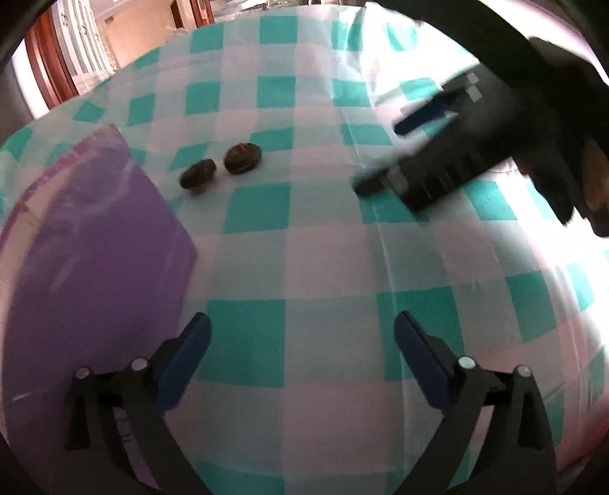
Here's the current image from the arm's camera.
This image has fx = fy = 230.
1. How far back from the lens is point (x=401, y=437)?
Roughly 0.09 metres.
2. Tell me how far into the scene point (x=478, y=112) sits, measured from the camera.
Roughly 0.06 metres.
3. Tell me how far into the scene point (x=490, y=204) sits, measured from the camera.
Roughly 0.18 metres.
